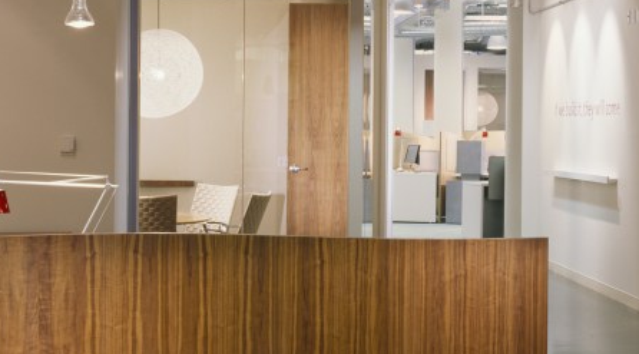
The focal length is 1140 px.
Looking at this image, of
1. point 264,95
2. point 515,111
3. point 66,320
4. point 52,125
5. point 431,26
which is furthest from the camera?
point 431,26

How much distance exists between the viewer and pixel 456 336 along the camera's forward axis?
4111 mm

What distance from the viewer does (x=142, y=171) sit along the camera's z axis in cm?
868

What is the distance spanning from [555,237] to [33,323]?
30.9ft

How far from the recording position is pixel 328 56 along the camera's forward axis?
29.4 feet

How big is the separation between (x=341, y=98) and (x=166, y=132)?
1394 mm

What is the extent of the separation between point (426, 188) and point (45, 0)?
12267 mm

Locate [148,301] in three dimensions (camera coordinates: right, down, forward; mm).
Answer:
(-610, 445, 4022)

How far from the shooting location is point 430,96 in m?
27.7

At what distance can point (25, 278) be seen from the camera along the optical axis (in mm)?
3873

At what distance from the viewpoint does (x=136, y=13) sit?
869 cm

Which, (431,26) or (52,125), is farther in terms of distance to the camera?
(431,26)

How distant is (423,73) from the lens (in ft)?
89.2

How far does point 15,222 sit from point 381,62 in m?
5.62

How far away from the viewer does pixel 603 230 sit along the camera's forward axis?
10915 millimetres

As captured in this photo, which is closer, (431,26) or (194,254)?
(194,254)

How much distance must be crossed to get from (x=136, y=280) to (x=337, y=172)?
16.7 feet

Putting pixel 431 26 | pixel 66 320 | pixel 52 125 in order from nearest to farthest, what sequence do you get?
pixel 66 320 < pixel 52 125 < pixel 431 26

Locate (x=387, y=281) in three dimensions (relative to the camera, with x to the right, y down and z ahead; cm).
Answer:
(24, 37, 410)

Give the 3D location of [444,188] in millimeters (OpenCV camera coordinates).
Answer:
(2163, 201, 19960)

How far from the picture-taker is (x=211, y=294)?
4.06 meters

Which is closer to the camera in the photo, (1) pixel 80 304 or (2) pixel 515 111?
(1) pixel 80 304

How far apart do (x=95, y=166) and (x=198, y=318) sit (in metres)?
3.53
